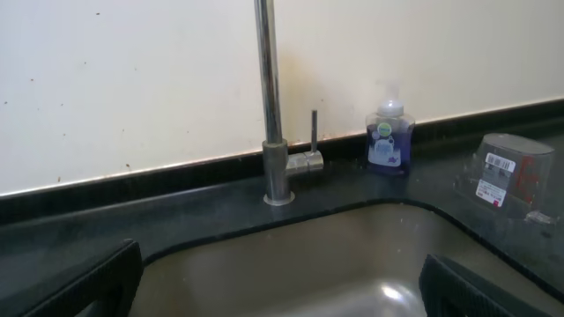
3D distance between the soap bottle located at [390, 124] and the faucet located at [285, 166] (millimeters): 202
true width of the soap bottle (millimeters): 74
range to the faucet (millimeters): 429
